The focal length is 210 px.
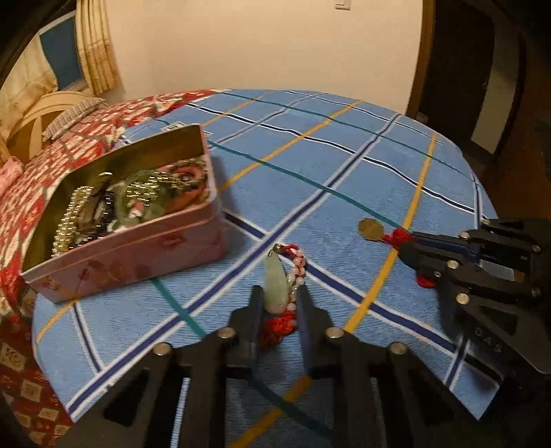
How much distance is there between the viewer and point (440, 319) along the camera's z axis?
100mm

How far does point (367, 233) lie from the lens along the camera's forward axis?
15.3cm

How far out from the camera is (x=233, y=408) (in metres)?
0.080

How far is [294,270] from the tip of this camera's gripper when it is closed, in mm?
18

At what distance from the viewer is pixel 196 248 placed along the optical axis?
0.126 meters

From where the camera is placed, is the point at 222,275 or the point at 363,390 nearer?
the point at 363,390

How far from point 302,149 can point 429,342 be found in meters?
0.223

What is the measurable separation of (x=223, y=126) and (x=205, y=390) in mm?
316

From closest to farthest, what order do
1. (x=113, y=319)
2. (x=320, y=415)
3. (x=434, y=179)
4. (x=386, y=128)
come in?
(x=320, y=415), (x=113, y=319), (x=434, y=179), (x=386, y=128)

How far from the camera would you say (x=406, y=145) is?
23.5 cm

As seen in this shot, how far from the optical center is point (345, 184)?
189 millimetres

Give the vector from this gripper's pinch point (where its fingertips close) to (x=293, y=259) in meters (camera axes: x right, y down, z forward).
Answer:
(0.010, -0.020, 0.010)

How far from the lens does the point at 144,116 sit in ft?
1.193

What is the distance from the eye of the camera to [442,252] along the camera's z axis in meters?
0.107

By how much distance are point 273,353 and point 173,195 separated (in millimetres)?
142

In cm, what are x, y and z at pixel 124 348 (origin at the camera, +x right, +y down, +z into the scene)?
(-9.7, 7.0, 9.4)

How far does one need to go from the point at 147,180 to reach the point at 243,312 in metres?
0.152

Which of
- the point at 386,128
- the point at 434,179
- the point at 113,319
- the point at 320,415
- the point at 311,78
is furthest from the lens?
the point at 311,78

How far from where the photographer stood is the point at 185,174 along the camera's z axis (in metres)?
0.202

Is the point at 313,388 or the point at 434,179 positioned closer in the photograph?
the point at 313,388

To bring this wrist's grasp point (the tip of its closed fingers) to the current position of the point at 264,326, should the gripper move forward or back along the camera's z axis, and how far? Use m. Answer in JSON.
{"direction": "back", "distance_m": 0.023}

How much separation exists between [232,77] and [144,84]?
1.232 meters

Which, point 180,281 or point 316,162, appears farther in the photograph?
point 316,162

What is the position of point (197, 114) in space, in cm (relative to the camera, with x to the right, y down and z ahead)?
(-14.3, -21.8, 31.0)

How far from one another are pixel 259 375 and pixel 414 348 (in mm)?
90

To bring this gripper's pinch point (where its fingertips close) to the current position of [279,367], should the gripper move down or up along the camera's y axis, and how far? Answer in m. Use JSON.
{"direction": "down", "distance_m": 0.033}

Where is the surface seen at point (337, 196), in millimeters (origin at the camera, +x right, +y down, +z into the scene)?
(52, -36, 179)
